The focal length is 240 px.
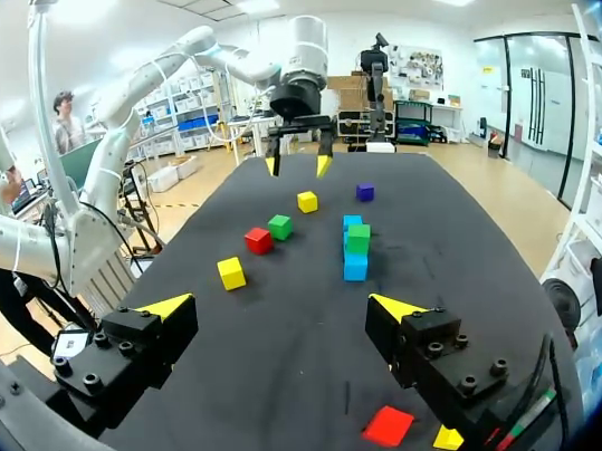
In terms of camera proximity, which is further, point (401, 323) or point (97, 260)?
point (97, 260)

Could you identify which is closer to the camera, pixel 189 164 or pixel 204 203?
pixel 204 203

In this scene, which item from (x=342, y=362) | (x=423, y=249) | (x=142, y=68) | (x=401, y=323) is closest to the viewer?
(x=401, y=323)

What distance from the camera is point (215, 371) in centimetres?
20.9

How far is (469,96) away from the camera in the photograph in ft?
10.735

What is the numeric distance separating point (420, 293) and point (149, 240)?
1.993 meters

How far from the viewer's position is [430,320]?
0.066 metres

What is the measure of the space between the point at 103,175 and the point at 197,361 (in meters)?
0.609

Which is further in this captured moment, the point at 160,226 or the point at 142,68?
the point at 160,226

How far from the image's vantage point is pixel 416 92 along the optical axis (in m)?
3.490

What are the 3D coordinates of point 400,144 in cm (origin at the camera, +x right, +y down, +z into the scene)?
(169.7, -134.6, 357.6)

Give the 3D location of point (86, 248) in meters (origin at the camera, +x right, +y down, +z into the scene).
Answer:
(-0.536, 0.067, 0.408)

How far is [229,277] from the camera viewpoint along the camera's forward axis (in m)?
0.303

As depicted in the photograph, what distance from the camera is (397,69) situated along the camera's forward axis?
3375 millimetres

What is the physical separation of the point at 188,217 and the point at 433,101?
455.1cm

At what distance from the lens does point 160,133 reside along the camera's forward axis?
9.067ft

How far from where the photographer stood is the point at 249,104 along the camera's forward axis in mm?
2019

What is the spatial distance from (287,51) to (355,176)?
0.361 meters

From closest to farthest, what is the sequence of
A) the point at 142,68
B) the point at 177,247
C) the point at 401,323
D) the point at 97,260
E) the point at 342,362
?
the point at 401,323 → the point at 342,362 → the point at 177,247 → the point at 97,260 → the point at 142,68

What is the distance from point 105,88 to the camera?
293.4 cm

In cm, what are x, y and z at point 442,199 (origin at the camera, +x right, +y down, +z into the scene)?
(33.2, -5.7, 47.7)

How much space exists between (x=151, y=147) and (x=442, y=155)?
5431 mm

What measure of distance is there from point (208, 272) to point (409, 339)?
0.335 meters
